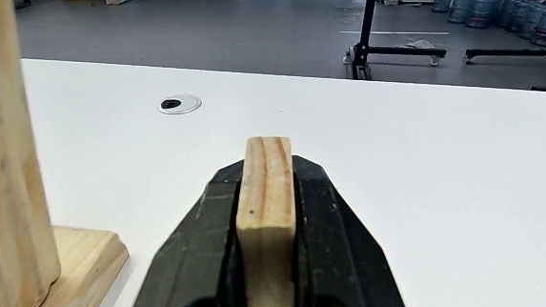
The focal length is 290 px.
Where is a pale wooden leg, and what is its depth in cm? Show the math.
Location: (266, 205)
Endpoints: (242, 251), (292, 251)
Size in pixels = 292 − 242 = 50 px
True size ≈ 1.1 cm
Depth = focal length × true size ÷ size in pixels = 290 × 1.1 ÷ 50 = 6.4 cm
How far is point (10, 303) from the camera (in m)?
0.128
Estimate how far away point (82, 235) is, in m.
0.180
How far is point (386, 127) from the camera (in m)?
0.313
